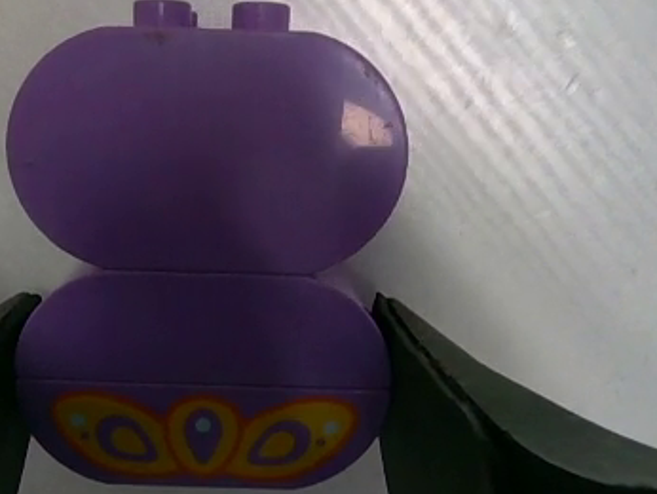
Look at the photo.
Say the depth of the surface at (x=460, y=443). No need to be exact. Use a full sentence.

The estimated depth of the surface at (x=460, y=443) from the camera is 9 cm.

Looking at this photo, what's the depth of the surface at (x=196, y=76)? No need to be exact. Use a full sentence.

In camera coordinates, the surface at (x=196, y=76) has a depth of 11 cm.

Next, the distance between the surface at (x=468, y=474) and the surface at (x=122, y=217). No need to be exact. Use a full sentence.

The vector from the surface at (x=468, y=474) to the surface at (x=122, y=217) has a length of 6 cm.

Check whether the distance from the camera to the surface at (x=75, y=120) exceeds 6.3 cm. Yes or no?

Yes

